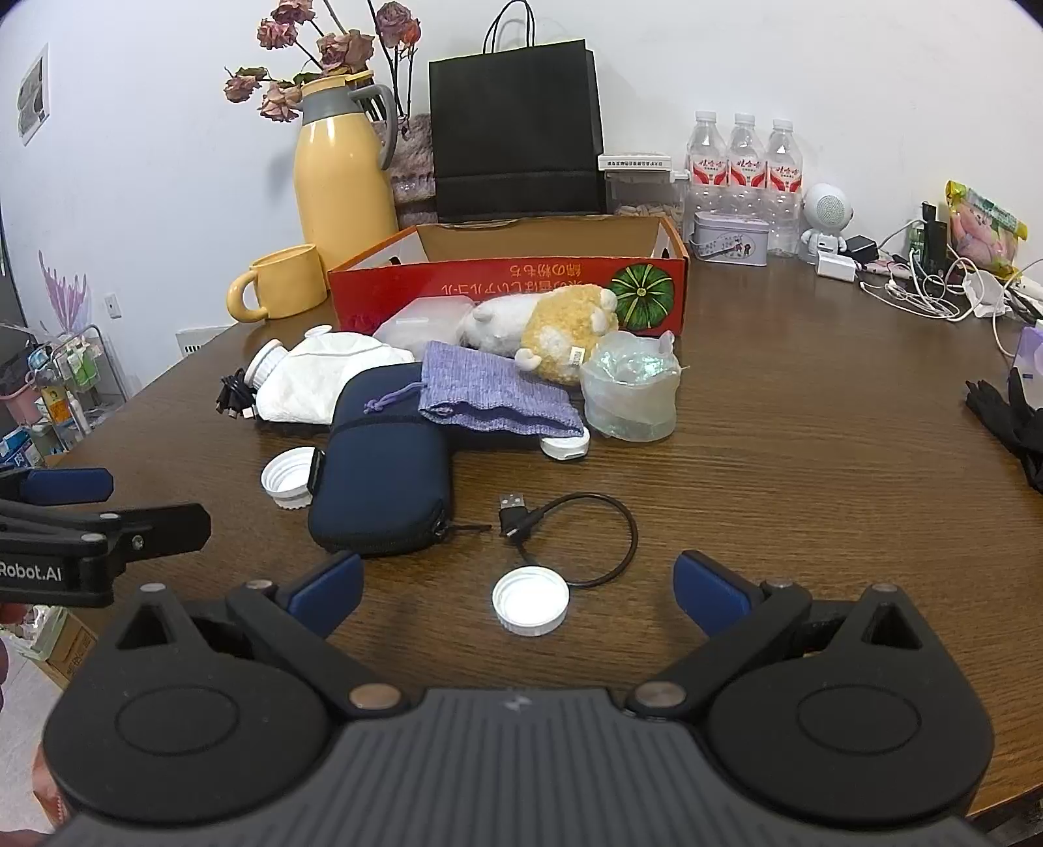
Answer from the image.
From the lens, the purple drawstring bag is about 26.5 cm away.
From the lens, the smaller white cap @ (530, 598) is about 18.6 cm away.
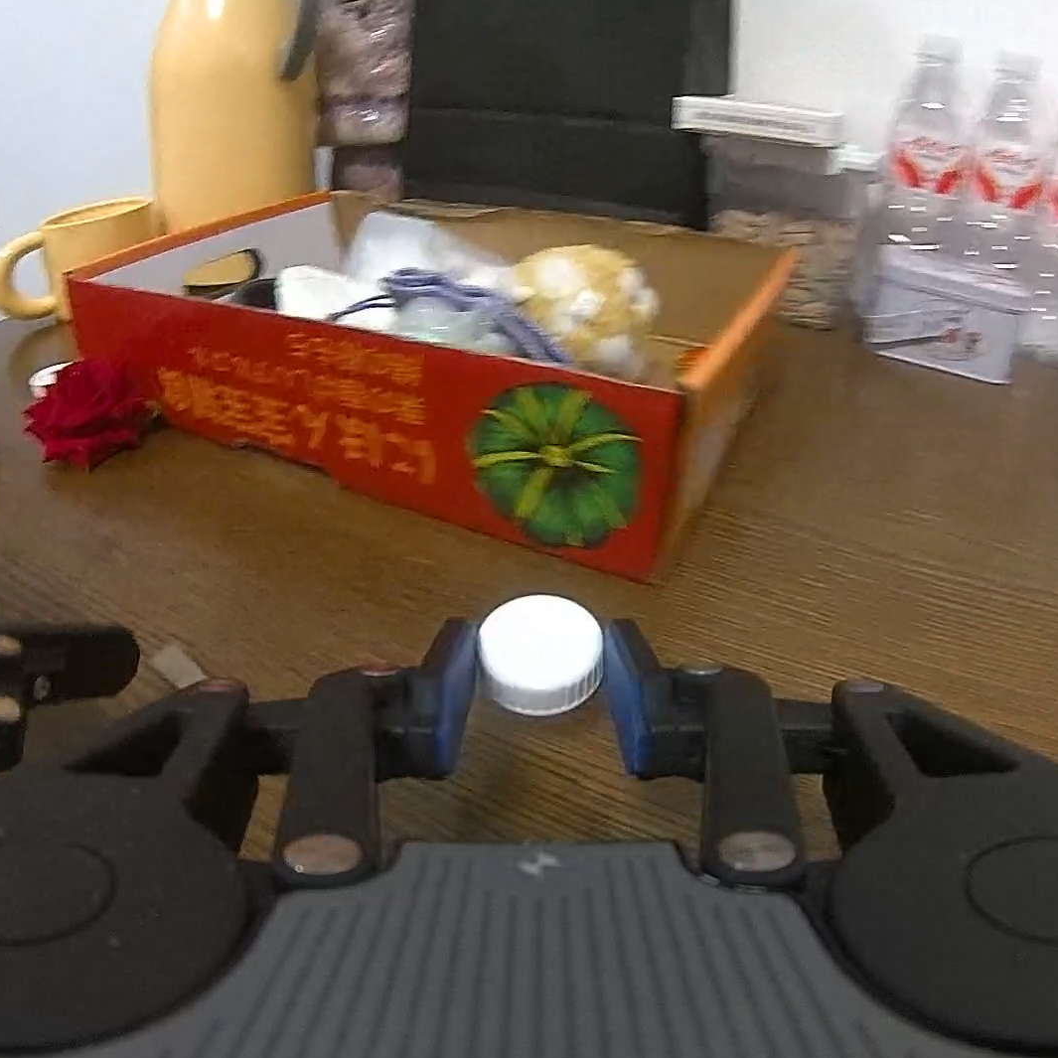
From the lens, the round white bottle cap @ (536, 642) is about 14.5 cm away.
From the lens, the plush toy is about 28.8 cm away.
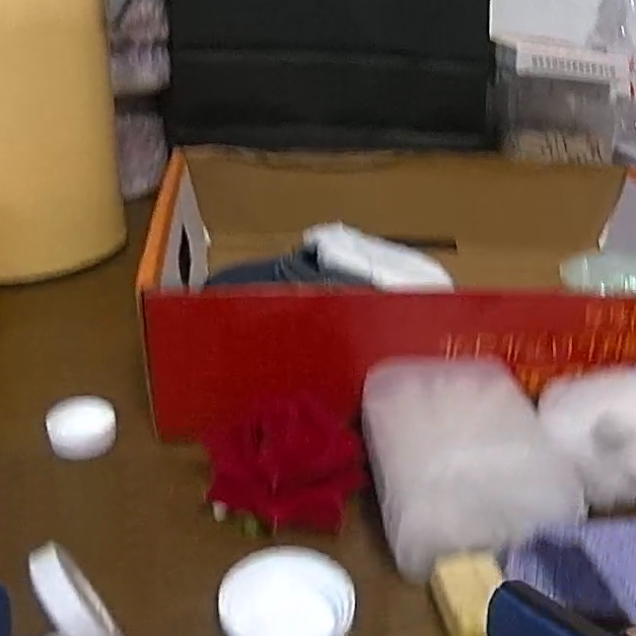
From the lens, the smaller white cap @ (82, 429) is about 30.4 cm away.
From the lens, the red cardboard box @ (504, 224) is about 48.7 cm away.
